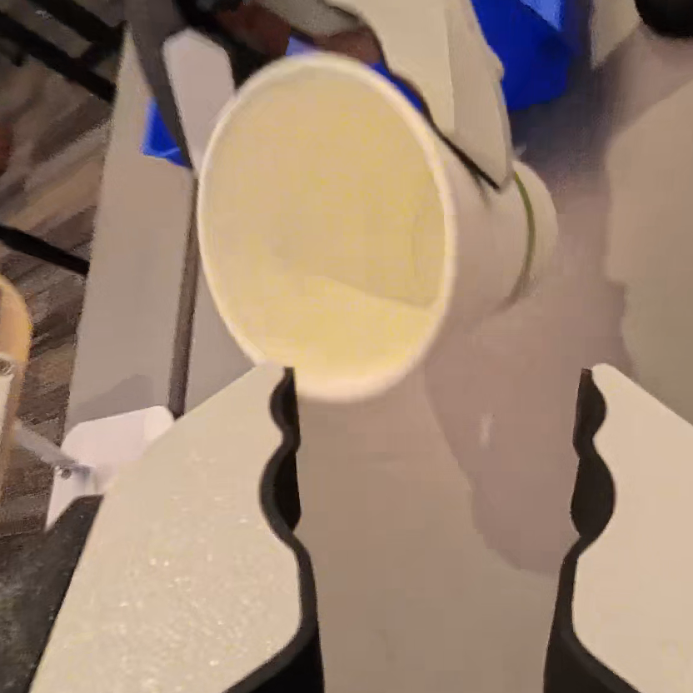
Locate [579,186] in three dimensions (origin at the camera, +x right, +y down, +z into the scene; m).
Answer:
(0.140, -0.092, 0.383)

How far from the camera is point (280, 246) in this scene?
21.9cm

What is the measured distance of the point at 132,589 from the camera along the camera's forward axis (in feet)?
0.26

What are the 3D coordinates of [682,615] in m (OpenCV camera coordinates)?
(0.038, 0.030, 0.068)

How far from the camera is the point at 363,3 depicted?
191 mm

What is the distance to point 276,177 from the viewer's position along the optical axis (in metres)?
0.21

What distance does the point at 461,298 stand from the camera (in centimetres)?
17.4

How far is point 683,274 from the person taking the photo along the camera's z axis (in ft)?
1.07

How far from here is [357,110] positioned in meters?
0.19

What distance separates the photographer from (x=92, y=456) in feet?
2.05

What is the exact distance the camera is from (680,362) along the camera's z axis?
1.021 ft
